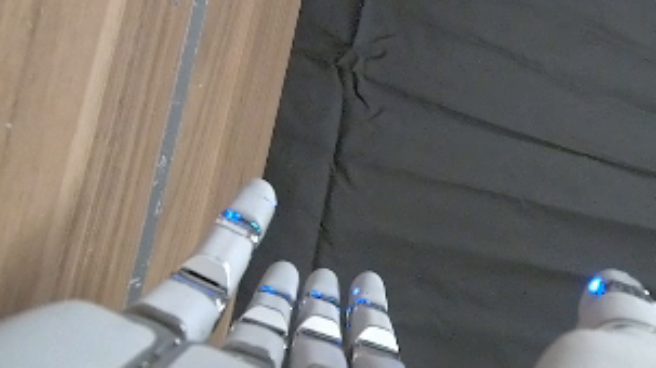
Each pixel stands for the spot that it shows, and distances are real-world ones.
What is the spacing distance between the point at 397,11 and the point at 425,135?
0.536 feet

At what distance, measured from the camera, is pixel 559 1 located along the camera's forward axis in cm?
72.1

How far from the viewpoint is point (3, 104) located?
0.171 meters

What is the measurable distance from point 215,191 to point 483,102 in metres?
0.446

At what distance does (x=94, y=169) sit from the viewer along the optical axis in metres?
0.224

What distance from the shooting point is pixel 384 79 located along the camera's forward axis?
68.5 centimetres

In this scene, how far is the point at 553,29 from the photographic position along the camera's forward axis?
71.4 cm

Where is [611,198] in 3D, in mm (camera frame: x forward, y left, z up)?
(679, -438, -17)

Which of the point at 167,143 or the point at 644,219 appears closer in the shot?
the point at 167,143

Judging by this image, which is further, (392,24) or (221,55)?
(392,24)

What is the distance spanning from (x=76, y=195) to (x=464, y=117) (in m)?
0.565

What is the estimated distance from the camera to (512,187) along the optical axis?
2.216ft

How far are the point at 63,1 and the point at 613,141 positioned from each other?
2.389 feet

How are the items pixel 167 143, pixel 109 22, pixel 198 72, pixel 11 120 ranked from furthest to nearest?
pixel 198 72 > pixel 167 143 > pixel 109 22 > pixel 11 120

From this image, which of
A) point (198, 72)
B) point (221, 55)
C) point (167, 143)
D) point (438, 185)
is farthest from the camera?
point (438, 185)

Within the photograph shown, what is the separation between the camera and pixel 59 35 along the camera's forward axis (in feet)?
0.628

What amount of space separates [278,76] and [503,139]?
345mm

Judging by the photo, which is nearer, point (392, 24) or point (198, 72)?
point (198, 72)

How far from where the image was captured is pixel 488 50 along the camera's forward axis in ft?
2.310

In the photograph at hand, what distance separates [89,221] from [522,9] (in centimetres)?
67.8

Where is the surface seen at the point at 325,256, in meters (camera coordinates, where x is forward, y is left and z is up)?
(0.639, -0.001, -0.090)

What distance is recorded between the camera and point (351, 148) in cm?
66.6

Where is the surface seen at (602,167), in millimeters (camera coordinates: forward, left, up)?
(686, -424, 26)
